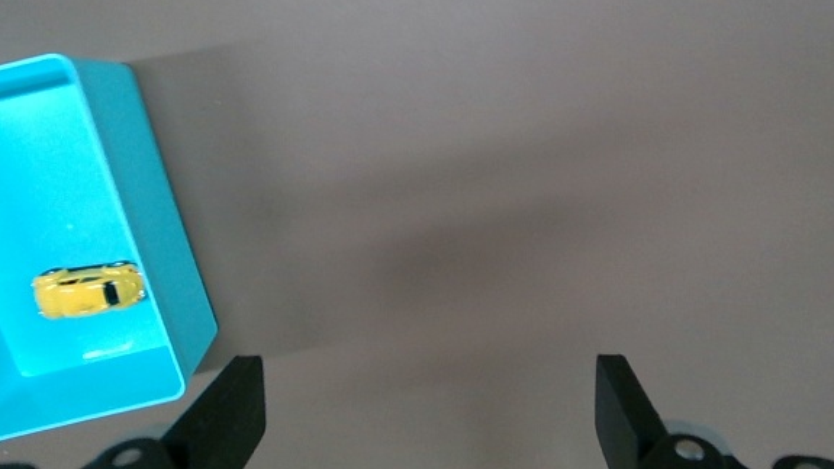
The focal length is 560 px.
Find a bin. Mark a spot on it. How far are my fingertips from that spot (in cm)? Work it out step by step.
Where the fingertips would meet: pixel (431, 364), depth ≈ 16.4 cm
Bin: pixel (145, 174), depth ≈ 53.2 cm
Ahead = object depth - fingertip depth = 53.2 - 16.4 = 36.8 cm
Right of the fingertips ≈ -29.6 cm
Down from the fingertips ≈ -4.0 cm
Straight-line distance = sqrt(ahead^2 + right^2 + down^2) = sqrt(36.8^2 + (-29.6)^2 + (-4.0)^2) = 47.4 cm
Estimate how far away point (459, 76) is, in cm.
56.4
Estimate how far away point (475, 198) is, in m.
0.589
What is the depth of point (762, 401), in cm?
65.0
